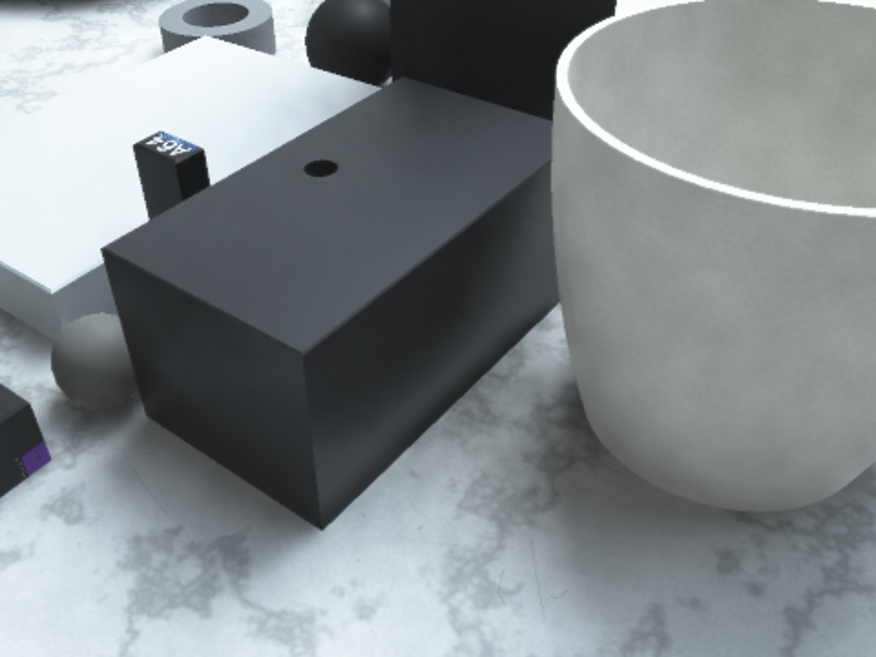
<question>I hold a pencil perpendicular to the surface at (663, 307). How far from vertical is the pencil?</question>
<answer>approximately 83°</answer>
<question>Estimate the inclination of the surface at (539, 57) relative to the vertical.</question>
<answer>approximately 0°</answer>
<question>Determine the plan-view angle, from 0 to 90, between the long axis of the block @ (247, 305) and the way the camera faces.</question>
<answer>approximately 36°</answer>
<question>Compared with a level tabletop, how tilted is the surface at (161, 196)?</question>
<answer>approximately 90°</answer>
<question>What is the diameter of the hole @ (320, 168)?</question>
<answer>approximately 0.9 cm</answer>
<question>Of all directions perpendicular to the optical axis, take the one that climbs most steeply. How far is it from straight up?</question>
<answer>approximately 39°</answer>
